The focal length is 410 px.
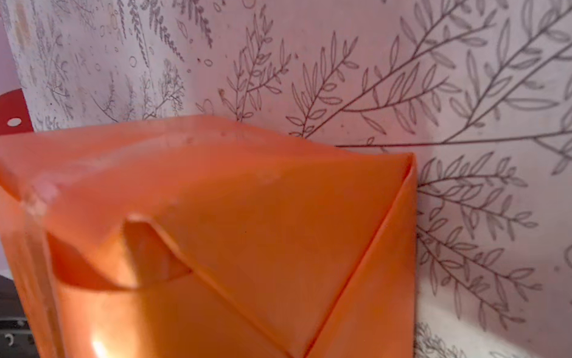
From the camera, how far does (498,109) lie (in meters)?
0.09

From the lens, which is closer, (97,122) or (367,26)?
(367,26)

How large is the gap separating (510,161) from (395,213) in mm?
29

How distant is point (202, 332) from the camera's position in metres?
0.07

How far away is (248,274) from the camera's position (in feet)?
0.25

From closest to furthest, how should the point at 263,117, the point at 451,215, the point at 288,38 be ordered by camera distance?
the point at 451,215 → the point at 288,38 → the point at 263,117

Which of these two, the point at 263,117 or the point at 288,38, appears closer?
the point at 288,38

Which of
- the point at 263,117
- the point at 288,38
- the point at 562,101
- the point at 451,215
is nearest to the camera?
the point at 562,101

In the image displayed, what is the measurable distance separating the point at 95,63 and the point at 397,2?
0.26 m

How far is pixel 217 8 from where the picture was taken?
16.9 centimetres

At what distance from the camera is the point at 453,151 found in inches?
3.83

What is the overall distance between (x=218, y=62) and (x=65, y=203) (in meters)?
0.11

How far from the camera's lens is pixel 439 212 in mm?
104

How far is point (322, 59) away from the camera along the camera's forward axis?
5.02 inches

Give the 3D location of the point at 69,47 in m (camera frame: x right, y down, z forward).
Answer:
(-0.162, -0.092, 0.350)

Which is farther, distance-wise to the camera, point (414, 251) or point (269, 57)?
point (269, 57)

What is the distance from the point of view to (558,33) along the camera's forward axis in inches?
2.90

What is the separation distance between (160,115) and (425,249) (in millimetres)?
174

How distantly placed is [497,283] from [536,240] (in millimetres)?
15

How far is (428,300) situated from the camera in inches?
4.44

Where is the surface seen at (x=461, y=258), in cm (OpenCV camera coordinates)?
(4.6, 2.0, 10.1)

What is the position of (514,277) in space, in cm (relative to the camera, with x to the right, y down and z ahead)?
(5.5, 2.2, 9.0)

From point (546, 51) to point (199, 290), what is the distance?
0.254 ft
